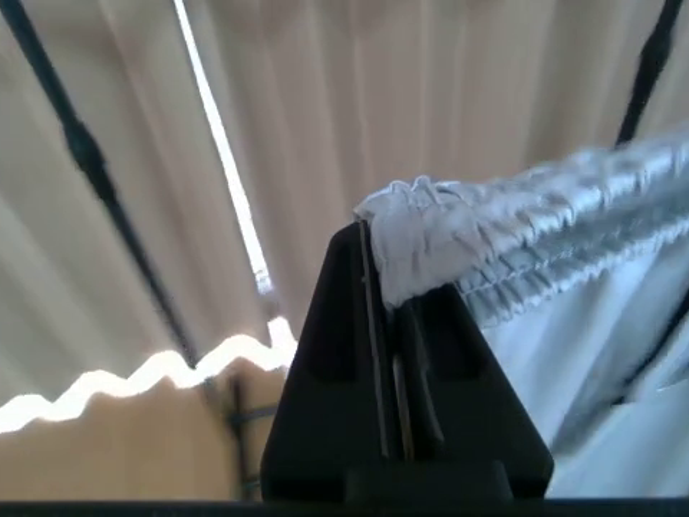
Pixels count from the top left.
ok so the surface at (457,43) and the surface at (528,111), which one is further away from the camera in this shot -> The surface at (528,111) is further.
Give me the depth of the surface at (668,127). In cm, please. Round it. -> Roughly 107 cm.
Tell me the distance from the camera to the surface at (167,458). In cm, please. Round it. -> Somewhere near 108 cm.
